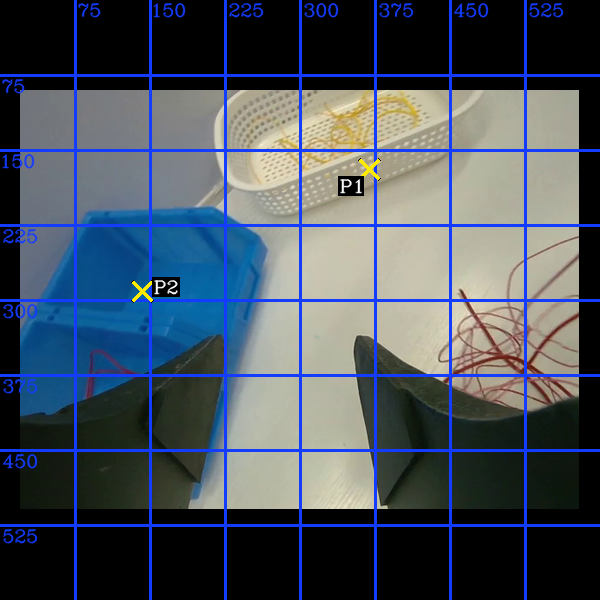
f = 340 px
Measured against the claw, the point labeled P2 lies left.
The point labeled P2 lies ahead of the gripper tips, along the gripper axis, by twenty-six centimetres.
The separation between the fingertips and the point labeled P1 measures thirty-six centimetres.
